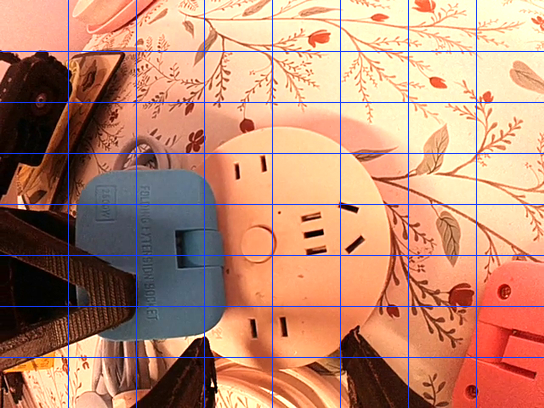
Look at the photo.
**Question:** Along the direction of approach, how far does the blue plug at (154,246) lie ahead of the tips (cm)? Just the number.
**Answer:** 1.5

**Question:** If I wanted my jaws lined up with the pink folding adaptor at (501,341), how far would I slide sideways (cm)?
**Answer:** right by 8.2

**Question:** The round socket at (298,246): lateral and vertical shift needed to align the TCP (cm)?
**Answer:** right by 0.8, then up by 2.7

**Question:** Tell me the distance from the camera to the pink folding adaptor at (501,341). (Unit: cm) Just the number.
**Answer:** 7.4

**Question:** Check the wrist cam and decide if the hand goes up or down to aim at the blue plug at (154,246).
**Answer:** up

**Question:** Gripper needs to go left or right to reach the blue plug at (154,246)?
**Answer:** left

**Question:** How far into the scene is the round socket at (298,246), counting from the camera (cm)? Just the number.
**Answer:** 10.6

